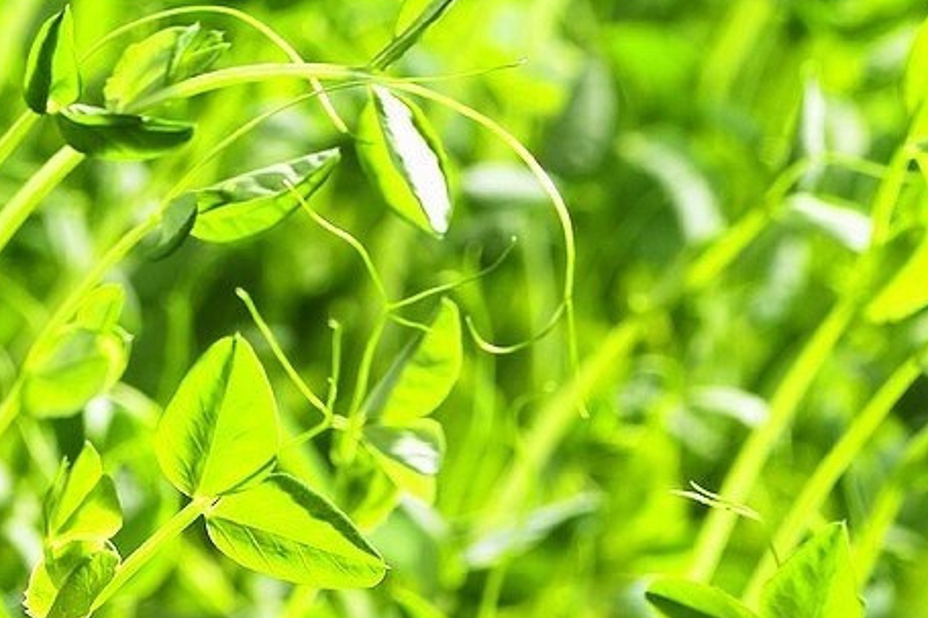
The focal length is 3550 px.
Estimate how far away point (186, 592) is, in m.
0.500
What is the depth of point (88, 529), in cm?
34.6
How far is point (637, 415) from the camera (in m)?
0.508
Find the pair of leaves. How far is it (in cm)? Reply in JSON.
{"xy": [247, 482], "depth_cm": 34.6}
